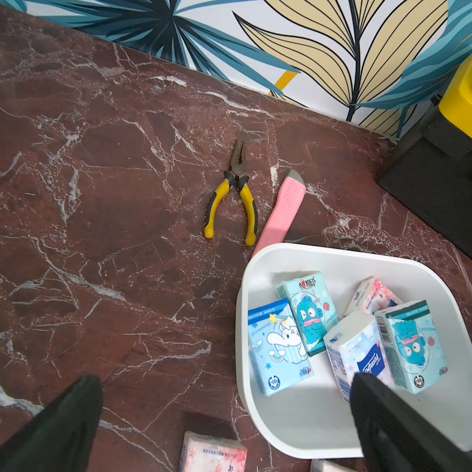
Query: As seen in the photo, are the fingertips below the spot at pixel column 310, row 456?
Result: No.
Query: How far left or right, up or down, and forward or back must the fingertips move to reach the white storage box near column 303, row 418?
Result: 75 mm to the right, 177 mm down and 91 mm forward, relative to the hand.
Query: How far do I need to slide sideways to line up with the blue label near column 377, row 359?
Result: Probably 149 mm to the right.
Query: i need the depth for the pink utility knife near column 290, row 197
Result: I'd estimate 359 mm.
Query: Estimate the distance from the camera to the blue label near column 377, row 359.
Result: Around 261 mm.
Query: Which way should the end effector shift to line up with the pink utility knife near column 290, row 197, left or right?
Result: Right, as far as I can tell.
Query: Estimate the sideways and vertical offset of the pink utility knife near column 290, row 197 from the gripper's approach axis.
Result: To center the pink utility knife near column 290, row 197 on the tool axis, the gripper moves 88 mm to the right and 32 mm down.
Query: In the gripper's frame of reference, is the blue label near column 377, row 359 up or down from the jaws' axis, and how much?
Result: In the tool frame, the vertical correction needed to align with the blue label near column 377, row 359 is 133 mm down.
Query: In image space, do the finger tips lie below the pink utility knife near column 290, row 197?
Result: Yes.
